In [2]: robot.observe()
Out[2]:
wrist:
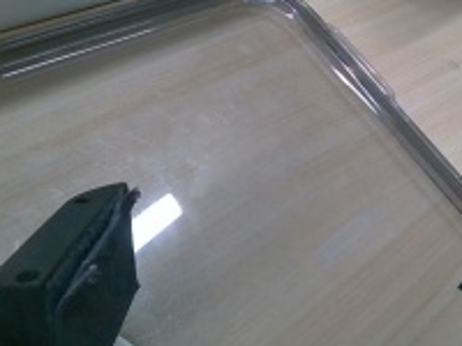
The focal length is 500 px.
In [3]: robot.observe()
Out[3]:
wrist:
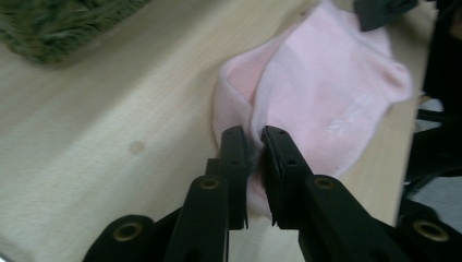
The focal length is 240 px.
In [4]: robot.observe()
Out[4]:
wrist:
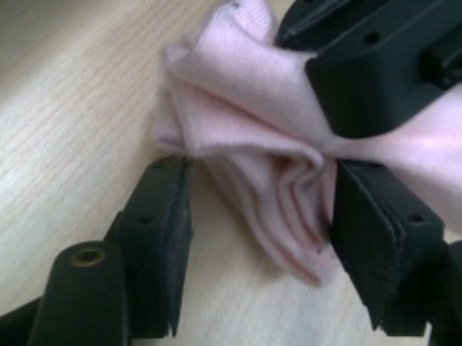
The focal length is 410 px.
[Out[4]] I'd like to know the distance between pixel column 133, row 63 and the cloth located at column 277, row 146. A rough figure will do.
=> 5 cm
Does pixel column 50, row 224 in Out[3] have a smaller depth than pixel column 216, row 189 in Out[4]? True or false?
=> true
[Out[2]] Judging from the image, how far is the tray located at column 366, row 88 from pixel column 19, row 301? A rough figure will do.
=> 17 cm
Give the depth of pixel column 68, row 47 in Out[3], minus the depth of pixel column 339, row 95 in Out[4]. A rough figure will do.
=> 2 cm
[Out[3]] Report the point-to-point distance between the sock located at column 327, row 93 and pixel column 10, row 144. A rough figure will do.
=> 16 cm
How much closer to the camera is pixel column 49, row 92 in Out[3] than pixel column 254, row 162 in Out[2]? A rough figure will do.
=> 7 cm
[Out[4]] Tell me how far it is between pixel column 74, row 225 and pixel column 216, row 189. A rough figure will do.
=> 4 cm
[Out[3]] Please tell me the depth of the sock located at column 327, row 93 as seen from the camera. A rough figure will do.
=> 15 cm
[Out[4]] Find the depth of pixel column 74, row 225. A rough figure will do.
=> 10 cm
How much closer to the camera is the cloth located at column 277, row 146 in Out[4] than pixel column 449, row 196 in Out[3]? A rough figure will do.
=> 118 cm
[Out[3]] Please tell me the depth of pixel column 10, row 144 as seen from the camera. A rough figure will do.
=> 9 cm
